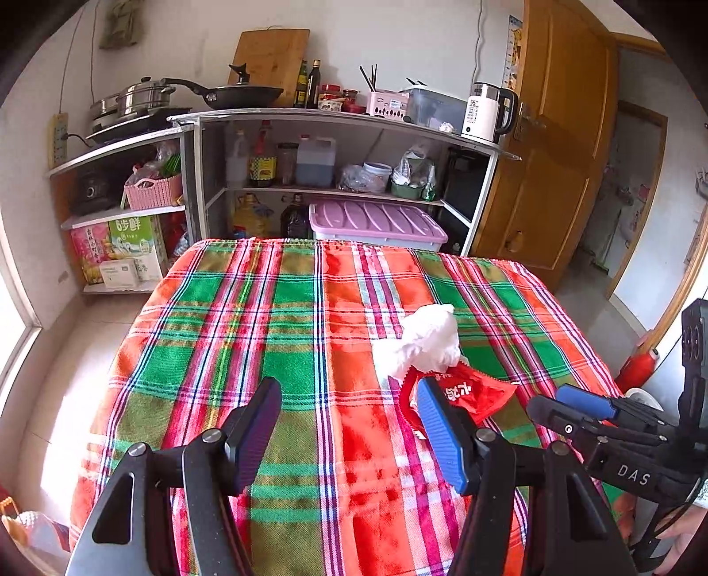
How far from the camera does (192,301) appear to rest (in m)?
0.26

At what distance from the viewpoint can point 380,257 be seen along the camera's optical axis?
1.187 feet

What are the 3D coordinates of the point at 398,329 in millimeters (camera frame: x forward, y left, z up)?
(265, -47, -19)

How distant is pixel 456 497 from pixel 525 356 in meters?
0.19

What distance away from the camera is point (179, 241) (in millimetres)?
916

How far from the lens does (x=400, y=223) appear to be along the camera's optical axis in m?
1.02

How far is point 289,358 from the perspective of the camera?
8.81 inches

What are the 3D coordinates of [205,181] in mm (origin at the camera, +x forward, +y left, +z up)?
(761, 497, 438)

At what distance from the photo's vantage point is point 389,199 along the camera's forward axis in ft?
3.60

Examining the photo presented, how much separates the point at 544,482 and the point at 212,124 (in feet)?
3.65

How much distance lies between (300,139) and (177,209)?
0.55 metres

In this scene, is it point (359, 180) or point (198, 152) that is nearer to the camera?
point (198, 152)

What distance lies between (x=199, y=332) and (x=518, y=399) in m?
0.31

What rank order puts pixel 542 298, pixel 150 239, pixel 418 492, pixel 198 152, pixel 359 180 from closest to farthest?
pixel 418 492 < pixel 542 298 < pixel 198 152 < pixel 150 239 < pixel 359 180

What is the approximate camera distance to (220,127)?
80.1 centimetres

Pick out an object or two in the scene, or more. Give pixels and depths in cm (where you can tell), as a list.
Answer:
- wooden door [558,146]: 80.3 cm
- table stand metal shelves [336,119]
- red snack wrapper [469,396]: 19.3 cm
- plaid tablecloth [275,336]: 23.9 cm
- kettle [487,113]: 64.2 cm
- pink-lidded box [376,221]: 101.0 cm

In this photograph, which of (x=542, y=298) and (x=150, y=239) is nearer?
(x=542, y=298)

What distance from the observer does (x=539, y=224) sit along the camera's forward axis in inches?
42.62
